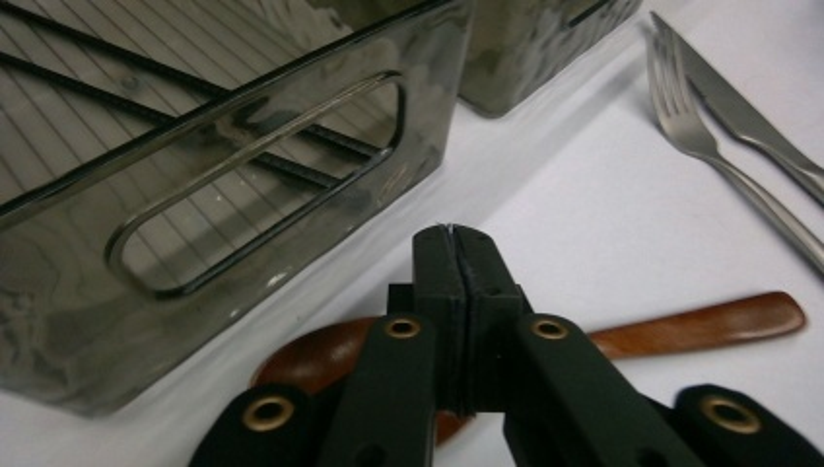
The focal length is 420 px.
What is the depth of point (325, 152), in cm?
17.9
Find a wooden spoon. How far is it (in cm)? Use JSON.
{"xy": [315, 359], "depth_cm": 11.9}
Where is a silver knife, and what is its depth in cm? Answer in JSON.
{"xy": [733, 111], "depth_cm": 20.7}
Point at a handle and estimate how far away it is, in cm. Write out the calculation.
Location: (762, 316)
Edge pixels: (694, 310), (702, 350)
Apparent size = √((702 − 694)² + (350 − 310)²) = 41 px
Real size ≈ 1.4 cm
Distance from the camera = focal length × real size ÷ apparent size = 420 × 1.4 ÷ 41 = 14.3 cm
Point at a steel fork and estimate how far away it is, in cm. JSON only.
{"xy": [688, 133], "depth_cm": 19.9}
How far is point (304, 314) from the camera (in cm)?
14.5
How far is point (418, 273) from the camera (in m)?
0.088
